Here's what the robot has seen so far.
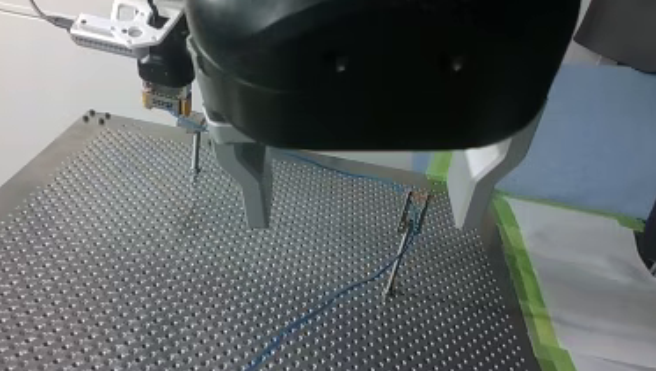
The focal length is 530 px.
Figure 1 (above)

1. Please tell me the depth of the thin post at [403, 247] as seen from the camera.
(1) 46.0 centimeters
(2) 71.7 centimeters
(2)
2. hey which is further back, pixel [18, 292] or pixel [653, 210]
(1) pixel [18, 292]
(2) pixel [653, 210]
(2)
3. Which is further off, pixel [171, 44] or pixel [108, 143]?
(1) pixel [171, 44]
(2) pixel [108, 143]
(2)
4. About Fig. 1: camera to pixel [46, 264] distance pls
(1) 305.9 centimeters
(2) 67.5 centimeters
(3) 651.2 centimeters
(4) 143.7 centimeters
(2)
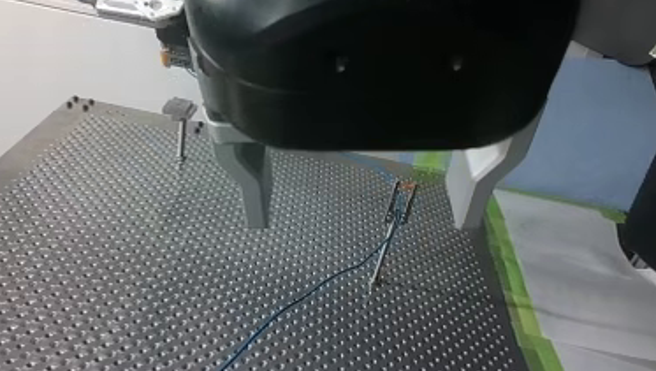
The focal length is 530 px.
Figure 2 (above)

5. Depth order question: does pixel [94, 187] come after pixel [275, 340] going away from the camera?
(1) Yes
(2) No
(1)
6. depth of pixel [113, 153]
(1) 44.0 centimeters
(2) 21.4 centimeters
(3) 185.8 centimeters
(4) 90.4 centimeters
(4)
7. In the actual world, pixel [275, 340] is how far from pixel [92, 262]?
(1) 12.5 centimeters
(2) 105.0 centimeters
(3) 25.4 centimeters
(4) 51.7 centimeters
(3)
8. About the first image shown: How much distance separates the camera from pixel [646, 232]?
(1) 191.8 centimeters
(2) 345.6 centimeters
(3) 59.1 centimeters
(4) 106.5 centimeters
(4)
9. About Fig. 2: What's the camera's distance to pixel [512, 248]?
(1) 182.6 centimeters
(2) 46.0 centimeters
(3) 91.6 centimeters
(3)
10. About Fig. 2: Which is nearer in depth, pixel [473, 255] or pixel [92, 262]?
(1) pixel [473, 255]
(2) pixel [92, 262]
(2)
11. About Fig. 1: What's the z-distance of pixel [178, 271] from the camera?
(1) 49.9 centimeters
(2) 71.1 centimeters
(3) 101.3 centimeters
(2)
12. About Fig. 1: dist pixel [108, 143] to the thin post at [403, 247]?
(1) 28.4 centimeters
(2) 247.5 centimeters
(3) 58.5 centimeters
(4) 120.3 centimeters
(3)
